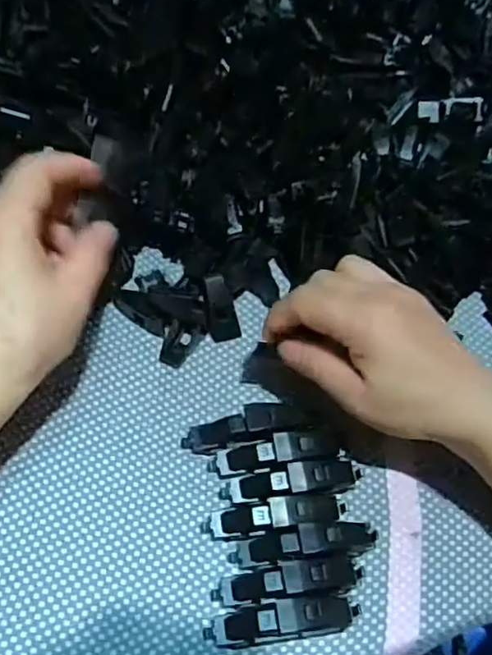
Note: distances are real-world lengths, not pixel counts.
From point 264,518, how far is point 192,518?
4.4 cm

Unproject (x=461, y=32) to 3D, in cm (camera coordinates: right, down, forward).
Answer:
(16.9, -21.5, 54.4)

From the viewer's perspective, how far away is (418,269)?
1.428ft

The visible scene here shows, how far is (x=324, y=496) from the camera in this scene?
0.326 m

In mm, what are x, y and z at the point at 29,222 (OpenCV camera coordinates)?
(-102, -44, 312)

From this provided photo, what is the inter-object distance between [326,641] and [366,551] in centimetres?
5.5

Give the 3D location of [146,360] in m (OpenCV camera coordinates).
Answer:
(-0.063, 0.026, 0.393)

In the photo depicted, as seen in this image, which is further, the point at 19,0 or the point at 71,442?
the point at 19,0

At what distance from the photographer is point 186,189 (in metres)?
0.440

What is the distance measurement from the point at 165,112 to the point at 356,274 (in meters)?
0.218

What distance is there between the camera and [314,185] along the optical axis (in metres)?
0.453

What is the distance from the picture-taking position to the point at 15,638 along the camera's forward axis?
11.11 inches

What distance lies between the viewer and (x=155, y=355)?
396 mm

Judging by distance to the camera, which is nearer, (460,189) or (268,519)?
(268,519)

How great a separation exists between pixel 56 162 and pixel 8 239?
49mm

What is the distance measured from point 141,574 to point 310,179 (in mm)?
292

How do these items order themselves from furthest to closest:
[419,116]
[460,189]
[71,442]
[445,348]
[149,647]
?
[419,116] → [460,189] → [71,442] → [445,348] → [149,647]

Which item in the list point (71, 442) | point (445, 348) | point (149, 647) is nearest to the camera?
point (149, 647)

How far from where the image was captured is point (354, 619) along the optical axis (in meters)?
0.293

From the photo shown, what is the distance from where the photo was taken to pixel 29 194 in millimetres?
315

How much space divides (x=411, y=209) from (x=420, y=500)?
210 millimetres

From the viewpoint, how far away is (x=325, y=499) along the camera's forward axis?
32.5 centimetres

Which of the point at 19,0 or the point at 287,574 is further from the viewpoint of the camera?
the point at 19,0
